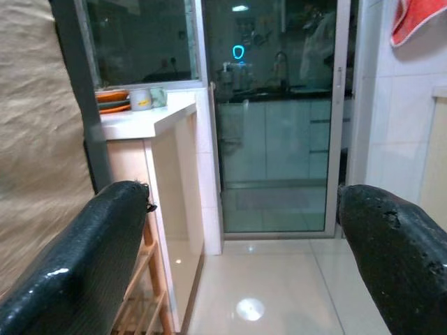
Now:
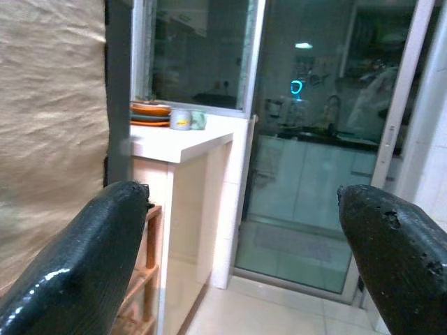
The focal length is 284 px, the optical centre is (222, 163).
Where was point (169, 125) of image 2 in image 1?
[130, 107]
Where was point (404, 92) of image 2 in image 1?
[343, 34]
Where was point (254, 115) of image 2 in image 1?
[211, 82]
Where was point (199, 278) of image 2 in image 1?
[194, 251]
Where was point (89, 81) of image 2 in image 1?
[49, 63]
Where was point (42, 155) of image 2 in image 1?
[25, 144]
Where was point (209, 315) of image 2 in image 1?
[211, 281]
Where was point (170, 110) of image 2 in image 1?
[127, 92]
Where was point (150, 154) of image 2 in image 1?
[123, 135]
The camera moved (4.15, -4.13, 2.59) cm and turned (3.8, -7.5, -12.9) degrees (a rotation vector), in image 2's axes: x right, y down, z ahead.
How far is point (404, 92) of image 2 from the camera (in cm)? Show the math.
In image 1: (343, 34)
Lens distortion: small
With the camera's turn undone = (343, 34) rotated by (-3.8, 7.5, 12.9) degrees = (411, 83)
Parallax in y = 83 − 92 = -9 px, too small to triangulate
Depth ≈ 104.2 cm
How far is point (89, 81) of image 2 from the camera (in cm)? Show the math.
In image 1: (49, 63)
Lens distortion: small
With the camera's turn undone = (49, 63) rotated by (-3.8, 7.5, 12.9) degrees = (121, 60)
Parallax in x = 121 − 89 = 32 px
Pixels from centre = 121 − 222 = -101 px
Depth = (focal length × move right − pixels from centre × move ahead) ÷ parallax = (284 × 4.15 − (-101) × 2.59) ÷ 32 = (1178.6 − (-261.59)) ÷ 32 = 1440.19 ÷ 32 = 45.0 cm
